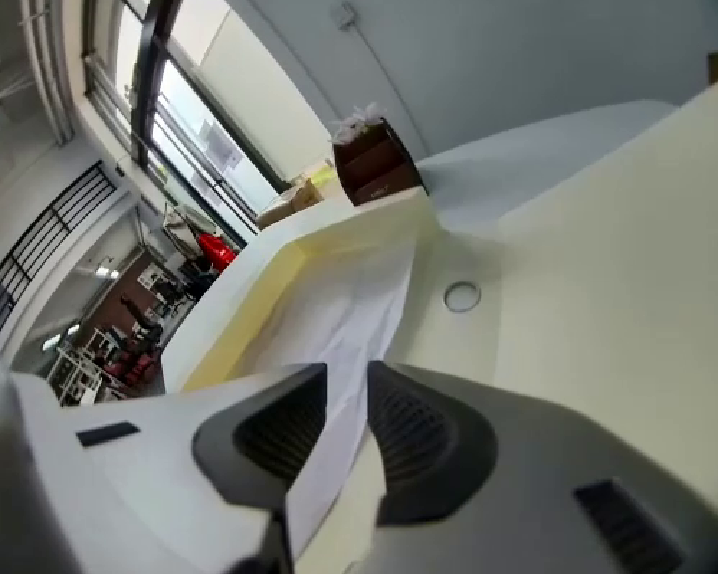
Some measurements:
Please report the distance between the lens and the sheet @ (356,308). 21.0 cm.
Find the distance between the spot at (230,207) and the sheet @ (356,308). 272.5 cm.
Depth-wise, the spot at (143,217) or the spot at (445,123): which comes first? The spot at (445,123).
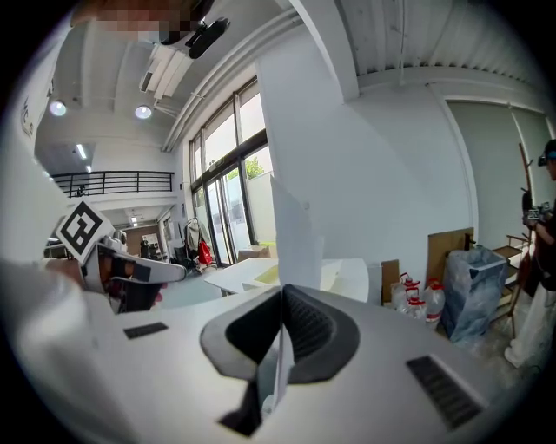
Please report the distance between the lens and the spot at (216,208). 327.5 cm.
Find the distance between the spot at (244,222) and the spot at (198,110). 385.9 cm.
Depth-wise, the spot at (314,177) or the spot at (367,292): which comes first? The spot at (367,292).
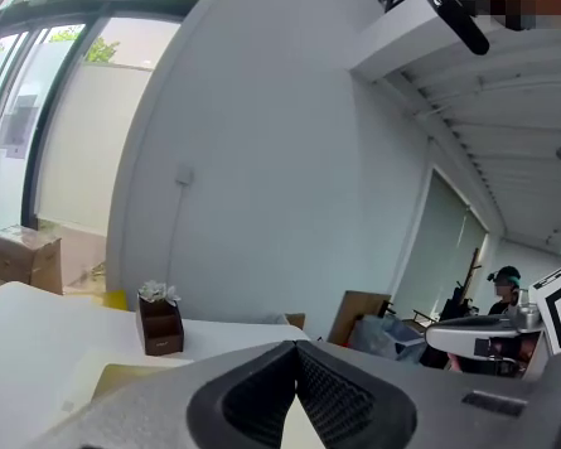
Please report the distance between the lens and the spot at (262,259). 117.4 cm.
Find the distance between the spot at (463,259) and the white wall @ (266,153). 372.9 cm.
Depth-wise, the spot at (144,136) or the spot at (375,270): which comes first? The spot at (144,136).
